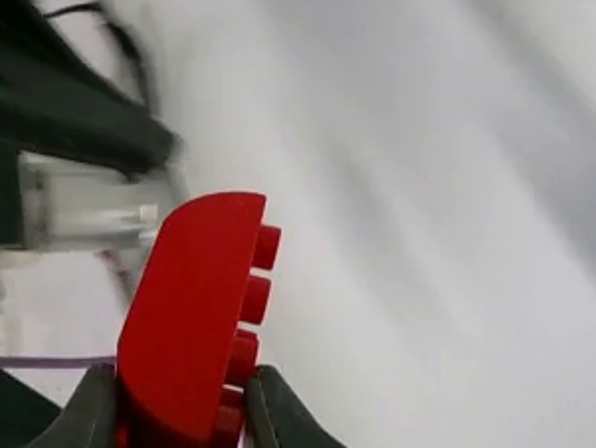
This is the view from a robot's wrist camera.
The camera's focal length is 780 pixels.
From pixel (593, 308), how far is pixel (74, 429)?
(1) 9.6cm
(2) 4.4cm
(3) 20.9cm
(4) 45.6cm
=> (3) 20.9cm
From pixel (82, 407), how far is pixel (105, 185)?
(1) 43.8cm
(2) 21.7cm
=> (1) 43.8cm
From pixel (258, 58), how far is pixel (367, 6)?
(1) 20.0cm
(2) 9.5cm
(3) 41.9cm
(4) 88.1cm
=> (2) 9.5cm
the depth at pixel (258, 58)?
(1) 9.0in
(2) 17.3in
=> (2) 17.3in
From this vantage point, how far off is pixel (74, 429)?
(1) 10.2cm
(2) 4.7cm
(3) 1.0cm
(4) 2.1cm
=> (1) 10.2cm
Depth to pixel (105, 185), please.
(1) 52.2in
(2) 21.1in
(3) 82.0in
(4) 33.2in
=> (2) 21.1in
